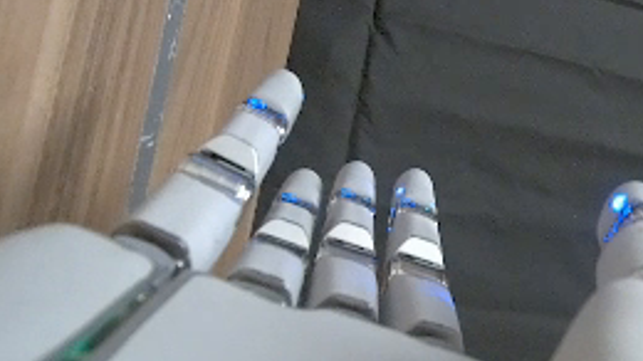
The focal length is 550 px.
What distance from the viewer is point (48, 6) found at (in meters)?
0.18

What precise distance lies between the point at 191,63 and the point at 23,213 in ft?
0.41

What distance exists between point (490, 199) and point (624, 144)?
0.19 m

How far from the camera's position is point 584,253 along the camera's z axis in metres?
0.63

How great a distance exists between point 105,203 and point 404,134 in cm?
42.0

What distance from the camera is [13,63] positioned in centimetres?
17.5

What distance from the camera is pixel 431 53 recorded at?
0.62 m

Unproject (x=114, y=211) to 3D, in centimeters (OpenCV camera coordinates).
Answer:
(-8.1, 1.2, 25.4)

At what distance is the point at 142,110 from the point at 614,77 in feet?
1.88

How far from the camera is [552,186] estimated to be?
0.63 meters

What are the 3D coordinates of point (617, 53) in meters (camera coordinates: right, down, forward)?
(0.368, -0.148, 0.617)

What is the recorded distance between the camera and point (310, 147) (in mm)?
614

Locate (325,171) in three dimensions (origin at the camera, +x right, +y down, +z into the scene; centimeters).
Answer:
(1.0, -0.9, 61.6)

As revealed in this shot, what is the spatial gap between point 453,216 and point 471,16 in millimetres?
218

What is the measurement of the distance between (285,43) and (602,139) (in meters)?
0.40

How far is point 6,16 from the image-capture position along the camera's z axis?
167mm

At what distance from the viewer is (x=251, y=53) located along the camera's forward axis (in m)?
0.40

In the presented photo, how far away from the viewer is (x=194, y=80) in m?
0.31
